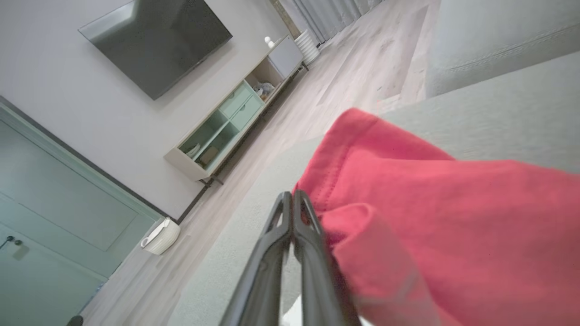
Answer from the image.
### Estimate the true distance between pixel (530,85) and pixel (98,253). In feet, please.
Between pixel (530,85) and pixel (98,253), the distance is 9.7 feet.

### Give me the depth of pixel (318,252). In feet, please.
The image puts pixel (318,252) at a depth of 0.2 feet.

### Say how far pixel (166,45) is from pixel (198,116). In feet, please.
The distance separating pixel (166,45) and pixel (198,116) is roughly 2.3 feet.

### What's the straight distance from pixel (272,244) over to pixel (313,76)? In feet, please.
A straight line from pixel (272,244) to pixel (313,76) would be 8.9 feet long.

